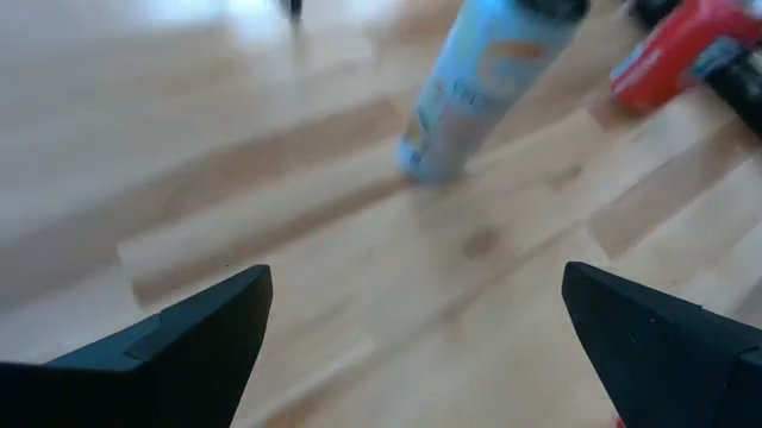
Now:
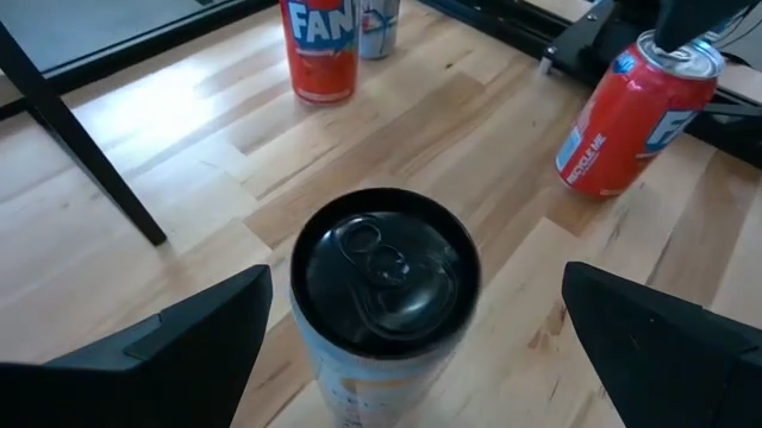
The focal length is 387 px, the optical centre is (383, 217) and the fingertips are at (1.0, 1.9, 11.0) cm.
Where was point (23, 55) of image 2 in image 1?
out of view
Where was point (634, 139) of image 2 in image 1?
[684, 58]
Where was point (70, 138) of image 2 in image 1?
out of view
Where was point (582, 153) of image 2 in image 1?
[638, 65]
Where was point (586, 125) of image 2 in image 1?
[651, 41]
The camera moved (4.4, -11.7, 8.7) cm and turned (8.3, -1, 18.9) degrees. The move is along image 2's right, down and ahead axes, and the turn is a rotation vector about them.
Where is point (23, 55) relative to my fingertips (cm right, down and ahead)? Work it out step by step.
Same point in image 1: out of view, so can't triangulate
Depth ≈ 16.0 cm
Right of the camera ≈ -15.1 cm
Down from the camera ≈ -6.8 cm
From the fingertips = (right, down, depth) − fingertips = (-15.1, -6.8, 16.0) − (1.0, 1.9, 11.0) = (-16.1, -8.7, 5.0) cm
Would the fingertips close on that exact spot? no
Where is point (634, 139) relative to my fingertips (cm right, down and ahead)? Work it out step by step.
Same point in image 1: (684, 58)
Lens distortion: small
With the camera's turn undone = (684, 58) rotated by (-8.3, 1, -18.9) degrees = (620, 34)
Disparity in y = 34 − 139 = -105 px
Pixels from centre = 34 − 217 = -183 px
Depth = (focal length × move down − pixels from centre × move ahead) ÷ disparity = (387 × (-11.7) − (-183) × 8.7) ÷ (-105) = (-4527.9 − (-1592.1)) ÷ (-105) = -2935.8 ÷ (-105) = 28.0 cm
Right of the camera ≈ 18.4 cm
Down from the camera ≈ -5.7 cm
From the fingertips = (right, down, depth) − fingertips = (18.4, -5.7, 28.0) − (1.0, 1.9, 11.0) = (17.4, -7.6, 17.0) cm
Would the fingertips close on that exact spot? no
